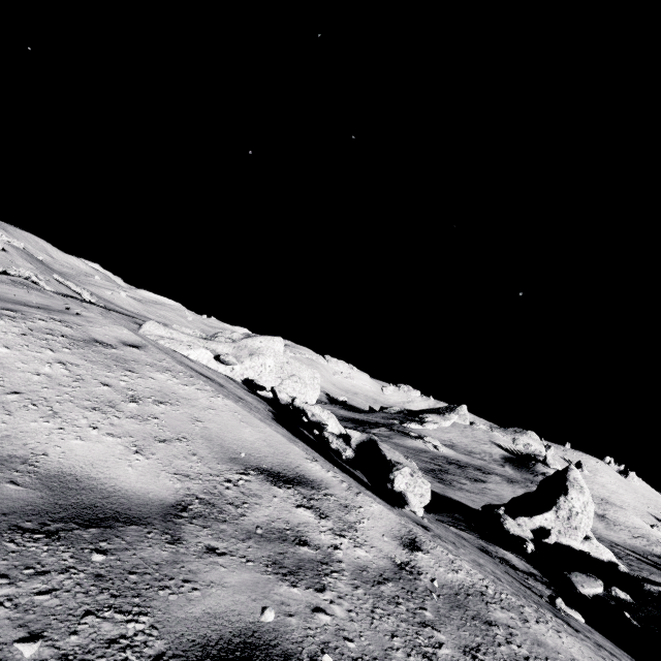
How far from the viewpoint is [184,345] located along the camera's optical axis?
8508 mm

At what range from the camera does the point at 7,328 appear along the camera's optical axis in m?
3.40

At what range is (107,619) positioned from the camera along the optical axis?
4.22 ft

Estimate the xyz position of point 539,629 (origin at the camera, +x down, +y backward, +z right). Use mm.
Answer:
(2529, -2795, 1769)

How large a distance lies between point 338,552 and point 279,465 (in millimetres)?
1053

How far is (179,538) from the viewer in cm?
197

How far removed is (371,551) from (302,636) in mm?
1378

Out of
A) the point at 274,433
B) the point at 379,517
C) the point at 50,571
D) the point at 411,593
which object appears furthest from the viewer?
the point at 274,433

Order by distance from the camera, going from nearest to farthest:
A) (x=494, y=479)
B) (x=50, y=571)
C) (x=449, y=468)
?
1. (x=50, y=571)
2. (x=449, y=468)
3. (x=494, y=479)

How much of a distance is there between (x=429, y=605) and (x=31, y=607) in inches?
94.5

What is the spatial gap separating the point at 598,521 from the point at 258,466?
6159 centimetres

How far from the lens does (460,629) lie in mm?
2273

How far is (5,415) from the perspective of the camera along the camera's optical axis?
2.33m

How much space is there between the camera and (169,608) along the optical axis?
1.45 metres

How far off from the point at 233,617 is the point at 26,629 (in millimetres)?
795

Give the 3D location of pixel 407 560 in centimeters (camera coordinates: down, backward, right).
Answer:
(205, -295, 69)

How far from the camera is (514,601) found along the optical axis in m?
3.14

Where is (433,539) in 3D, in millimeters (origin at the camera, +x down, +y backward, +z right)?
(2345, -3705, 1152)

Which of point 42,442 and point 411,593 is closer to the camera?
point 42,442

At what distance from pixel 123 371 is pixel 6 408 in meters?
1.32

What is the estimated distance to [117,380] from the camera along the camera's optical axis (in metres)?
3.47

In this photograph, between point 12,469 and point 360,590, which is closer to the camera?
point 12,469

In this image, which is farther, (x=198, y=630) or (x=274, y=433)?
(x=274, y=433)
